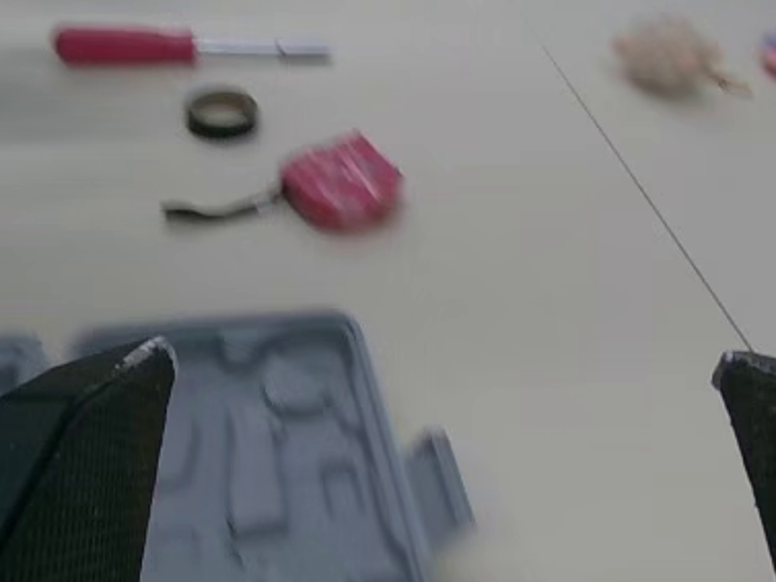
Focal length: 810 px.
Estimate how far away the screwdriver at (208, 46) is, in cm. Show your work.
Real size ≈ 17.2 cm
Endpoints: (54, 46), (326, 46)
Size in the image = 326 - 54 = 272 px
Distance from the camera = focal length × real size / size in the image = 810 × 17.2 / 272 = 51.2 cm
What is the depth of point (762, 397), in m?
0.092
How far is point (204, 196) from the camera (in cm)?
42.8
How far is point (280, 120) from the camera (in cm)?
48.6
